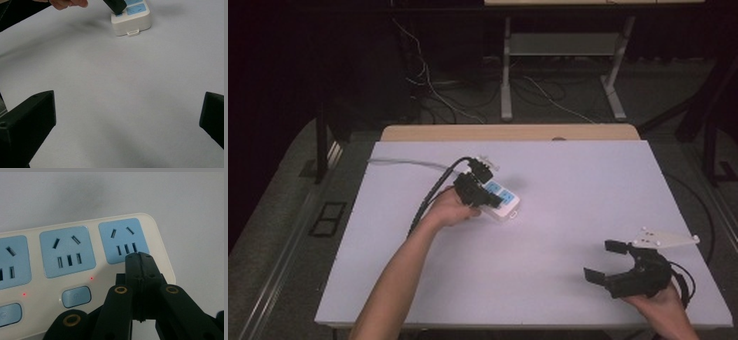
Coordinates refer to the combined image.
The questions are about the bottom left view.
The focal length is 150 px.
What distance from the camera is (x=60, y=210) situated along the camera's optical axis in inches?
6.04

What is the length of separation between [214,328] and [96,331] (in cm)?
3.9

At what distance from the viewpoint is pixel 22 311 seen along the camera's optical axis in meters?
0.096

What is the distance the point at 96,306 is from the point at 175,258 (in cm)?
9.6

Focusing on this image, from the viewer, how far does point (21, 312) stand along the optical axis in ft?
0.314

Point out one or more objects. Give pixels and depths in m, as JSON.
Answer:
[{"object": "power strip", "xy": [62, 277], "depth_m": 0.104}, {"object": "end socket", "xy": [124, 241], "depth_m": 0.118}]

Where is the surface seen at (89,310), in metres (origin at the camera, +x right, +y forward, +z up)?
(-0.015, 0.101, -0.036)

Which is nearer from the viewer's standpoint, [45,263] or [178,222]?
[45,263]

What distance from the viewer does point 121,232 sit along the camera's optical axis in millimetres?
120

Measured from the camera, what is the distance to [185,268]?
15.0 centimetres

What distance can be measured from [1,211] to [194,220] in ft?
0.650

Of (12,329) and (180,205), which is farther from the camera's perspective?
(180,205)

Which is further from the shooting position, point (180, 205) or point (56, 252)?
point (180, 205)

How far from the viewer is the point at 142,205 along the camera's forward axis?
0.549ft

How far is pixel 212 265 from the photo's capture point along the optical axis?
155 millimetres

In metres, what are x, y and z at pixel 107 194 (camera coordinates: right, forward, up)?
(-0.005, 0.166, 0.067)

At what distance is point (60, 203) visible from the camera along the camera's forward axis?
15.6cm

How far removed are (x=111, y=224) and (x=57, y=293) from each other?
0.063 meters
